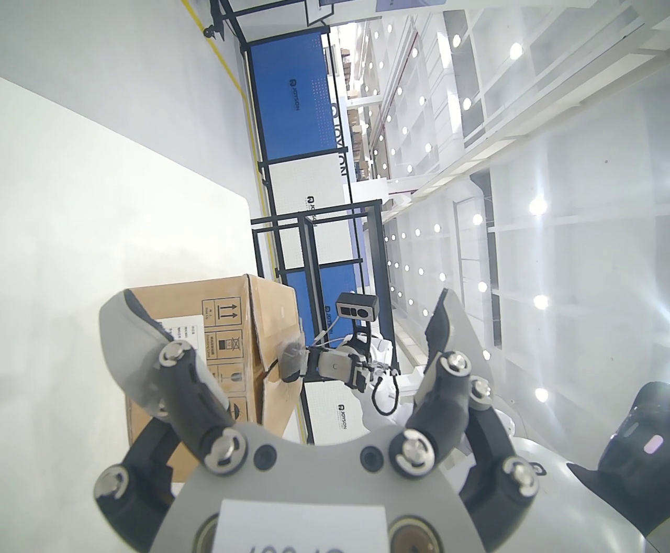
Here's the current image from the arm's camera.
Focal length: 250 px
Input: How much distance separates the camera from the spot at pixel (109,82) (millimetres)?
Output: About 1027 mm
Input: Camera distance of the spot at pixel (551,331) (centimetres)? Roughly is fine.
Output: About 395 cm
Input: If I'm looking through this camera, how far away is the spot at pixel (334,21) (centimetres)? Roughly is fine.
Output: About 254 cm
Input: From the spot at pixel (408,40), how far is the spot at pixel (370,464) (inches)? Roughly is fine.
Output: About 254 in
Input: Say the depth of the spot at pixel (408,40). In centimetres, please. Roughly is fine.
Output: About 437 cm
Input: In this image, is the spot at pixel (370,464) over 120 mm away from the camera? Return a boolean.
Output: False
